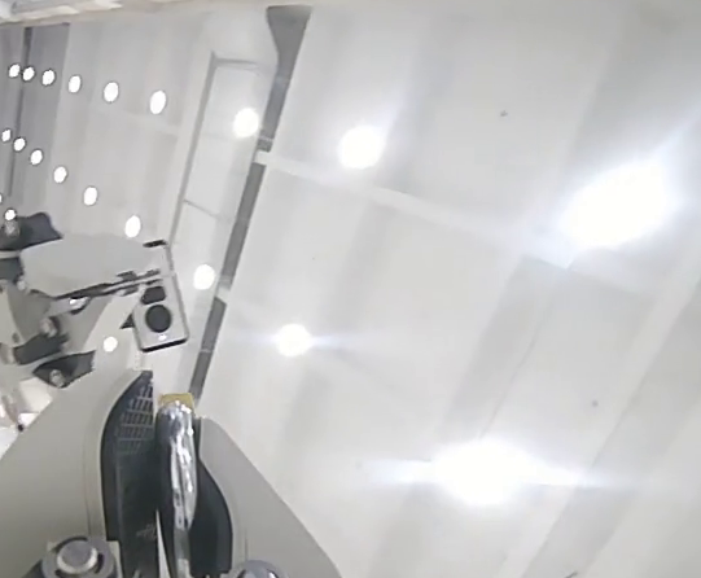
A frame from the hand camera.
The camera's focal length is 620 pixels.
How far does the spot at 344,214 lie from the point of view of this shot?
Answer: 912.4 cm
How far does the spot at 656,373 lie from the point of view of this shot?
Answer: 623.4 cm
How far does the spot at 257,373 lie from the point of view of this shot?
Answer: 976.6 cm
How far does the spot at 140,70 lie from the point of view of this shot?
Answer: 1211.5 cm
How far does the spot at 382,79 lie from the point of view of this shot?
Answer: 897.5 cm
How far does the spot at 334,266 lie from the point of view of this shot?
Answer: 903.7 cm
